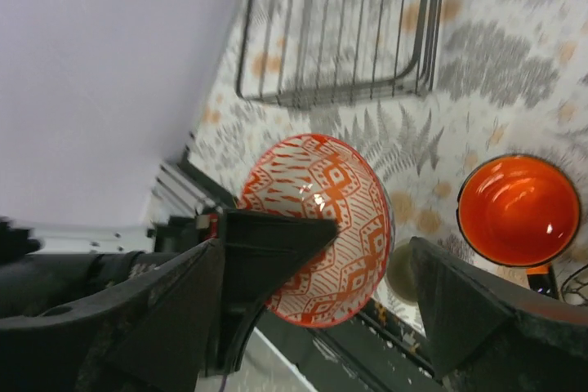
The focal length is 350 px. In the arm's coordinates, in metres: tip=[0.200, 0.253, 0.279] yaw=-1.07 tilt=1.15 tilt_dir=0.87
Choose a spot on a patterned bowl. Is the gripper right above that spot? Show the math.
Patterned bowl: at (313, 180)
Spot straight below the gripper: (486, 246)
Gap right in the picture ≈ -0.057 m
Gap up in the picture ≈ 0.045 m
Picture right, in the arm's axes = (cos(yaw), sin(yaw)) = (cos(-1.07), sin(-1.07)) = (0.480, -0.877)
Picture up, in the arm's axes = (-sin(yaw), cos(yaw)) = (0.877, 0.480)
Move = gap right × picture right + gap up × picture up = -0.057 × (0.480, -0.877) + 0.045 × (0.877, 0.480) = (0.012, 0.072) m
New position = tip + move = (0.200, 0.253) + (0.012, 0.072) = (0.212, 0.325) m
Length of the move = √(0.012² + 0.072²) = 0.073 m
Lined up (within 0.02 m)? 0.073 ≥ 0.02, so no
